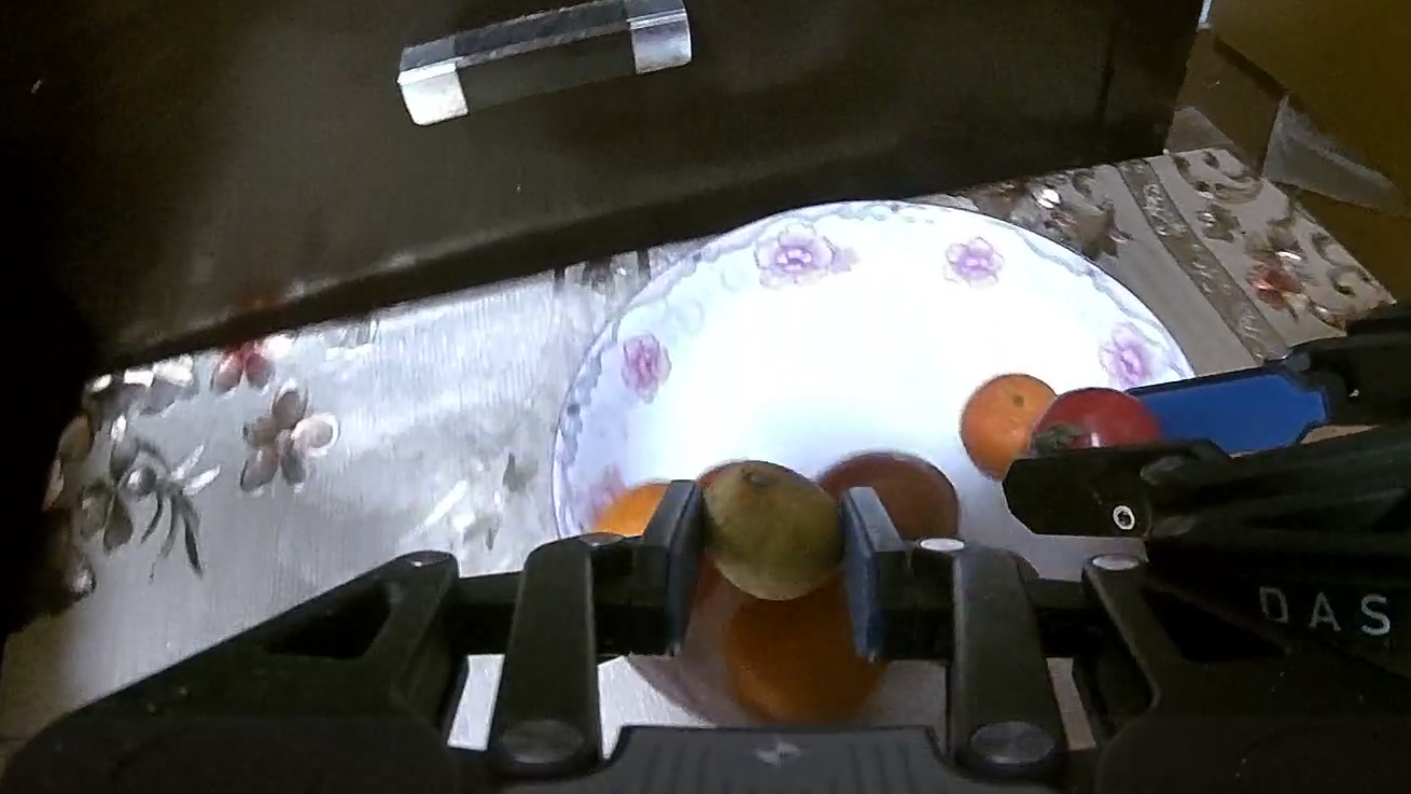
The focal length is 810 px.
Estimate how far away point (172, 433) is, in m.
0.237
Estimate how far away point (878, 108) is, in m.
0.288
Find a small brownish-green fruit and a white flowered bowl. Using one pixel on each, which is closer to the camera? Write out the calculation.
Small brownish-green fruit: at (771, 529), depth ≈ 13.6 cm
White flowered bowl: at (877, 314), depth ≈ 25.9 cm
Depths: 13.6 < 25.9
Closer to the camera: small brownish-green fruit
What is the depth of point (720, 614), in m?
0.159
